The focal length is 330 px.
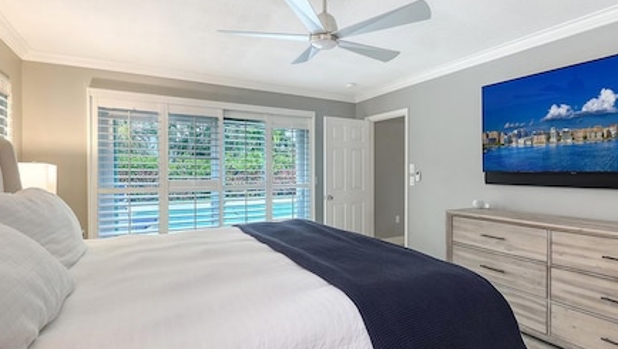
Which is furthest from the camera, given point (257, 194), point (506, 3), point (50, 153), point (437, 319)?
point (257, 194)

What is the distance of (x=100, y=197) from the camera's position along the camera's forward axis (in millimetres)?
3633

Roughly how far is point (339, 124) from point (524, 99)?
2270 millimetres

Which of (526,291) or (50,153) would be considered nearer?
(526,291)

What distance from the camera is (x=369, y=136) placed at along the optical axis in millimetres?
4875

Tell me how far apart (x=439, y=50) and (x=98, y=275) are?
3.20 meters

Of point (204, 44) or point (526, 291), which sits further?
point (204, 44)

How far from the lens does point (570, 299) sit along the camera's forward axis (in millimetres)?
2156

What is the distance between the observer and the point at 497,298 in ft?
4.45

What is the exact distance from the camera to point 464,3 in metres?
2.29

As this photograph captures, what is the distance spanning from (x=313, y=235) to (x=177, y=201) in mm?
2337

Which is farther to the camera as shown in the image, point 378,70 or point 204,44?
point 378,70

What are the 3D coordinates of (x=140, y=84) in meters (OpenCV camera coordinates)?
(-1.87, -1.00, 3.84)

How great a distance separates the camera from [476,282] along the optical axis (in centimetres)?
138

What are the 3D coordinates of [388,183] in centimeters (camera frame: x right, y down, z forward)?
(134, 15, 559)

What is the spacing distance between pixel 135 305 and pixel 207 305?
237 mm

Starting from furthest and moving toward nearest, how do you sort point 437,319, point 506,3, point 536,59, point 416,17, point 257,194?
point 257,194 → point 536,59 → point 506,3 → point 416,17 → point 437,319

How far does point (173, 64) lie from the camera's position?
3.70m

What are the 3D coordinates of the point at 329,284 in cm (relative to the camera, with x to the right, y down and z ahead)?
(8, 43, 129)

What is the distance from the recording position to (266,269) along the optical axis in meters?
1.50

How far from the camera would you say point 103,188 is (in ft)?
12.0

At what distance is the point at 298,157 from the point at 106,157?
229 cm

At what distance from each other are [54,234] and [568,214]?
11.2 feet
